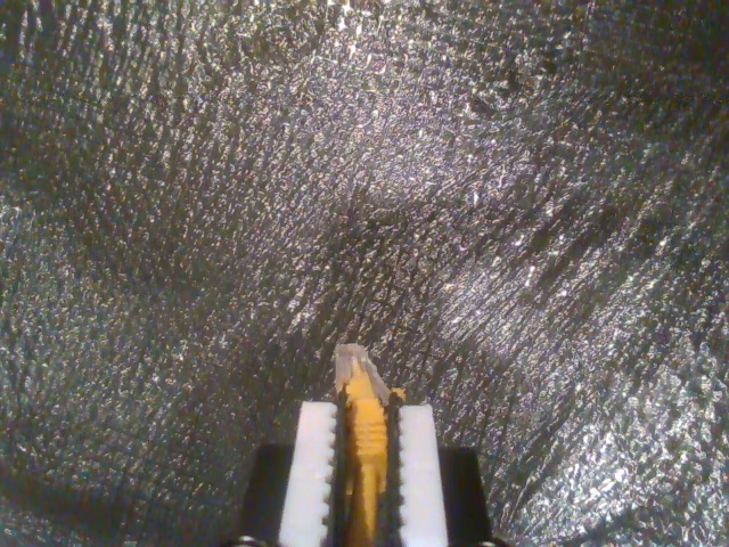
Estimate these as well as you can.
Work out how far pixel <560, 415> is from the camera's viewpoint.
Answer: Close to 12.7 in.
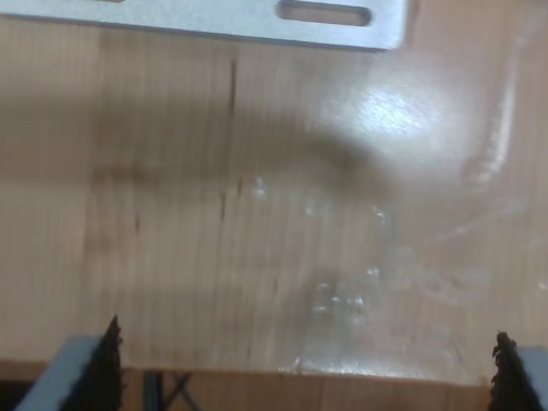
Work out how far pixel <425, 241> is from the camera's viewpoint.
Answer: Close to 8.4 in.
